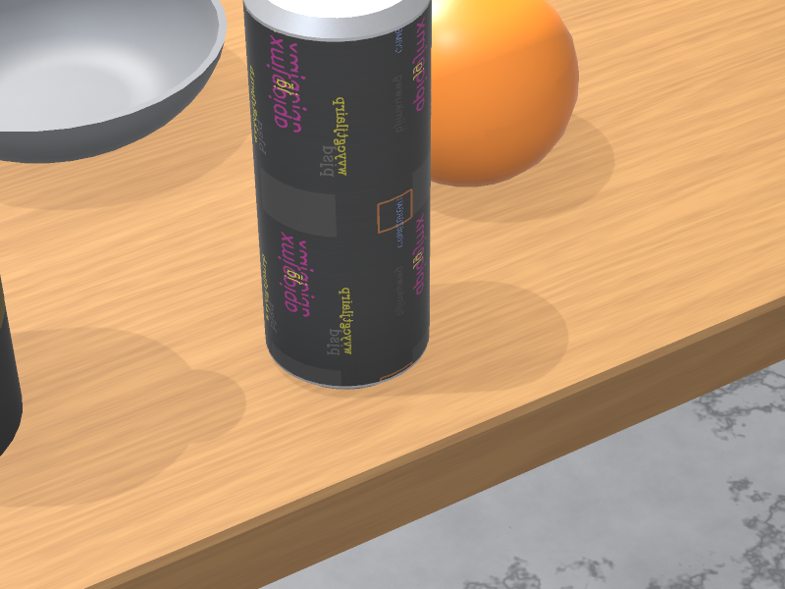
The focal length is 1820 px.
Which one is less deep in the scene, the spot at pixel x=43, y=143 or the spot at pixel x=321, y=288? The spot at pixel x=321, y=288
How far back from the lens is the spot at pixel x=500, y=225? 64.2 cm
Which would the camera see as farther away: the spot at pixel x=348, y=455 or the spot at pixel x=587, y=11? The spot at pixel x=587, y=11
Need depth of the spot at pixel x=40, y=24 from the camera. 73.0 cm
